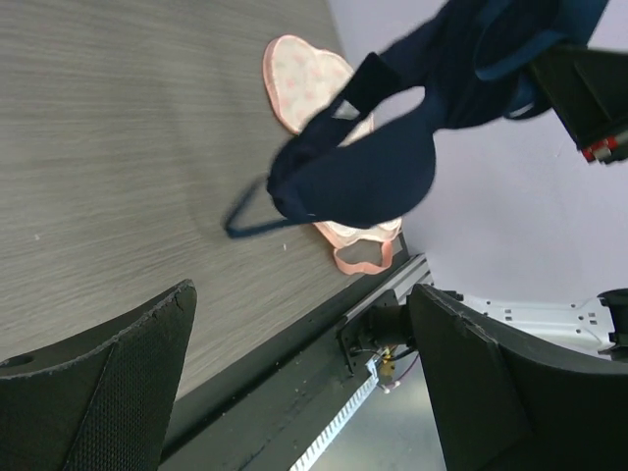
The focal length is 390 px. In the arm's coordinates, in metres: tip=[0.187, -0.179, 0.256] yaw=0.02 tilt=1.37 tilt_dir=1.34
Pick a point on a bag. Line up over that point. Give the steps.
Bag: pixel (469, 54)
Spot straight below the gripper: (64, 335)
Gap right in the image ~ 0.127 m
Gap up in the image ~ 0.191 m
Image right, in the arm's axes = (cos(yaw), sin(yaw)) = (cos(0.02), sin(0.02)) = (1.000, 0.020)
Image up, in the arm's axes = (-sin(yaw), cos(yaw)) = (-0.020, 1.000)
Move = gap right * image right + gap up * image up = 0.127 * (1.000, 0.020) + 0.191 * (-0.020, 1.000) = (0.123, 0.194) m
New position = tip + move = (0.187, -0.179) + (0.123, 0.194) = (0.310, 0.015) m
Distance to move = sqrt(0.123**2 + 0.194**2) = 0.230 m
Lined up already (within 0.02 m)? 0.230 >= 0.02, so no
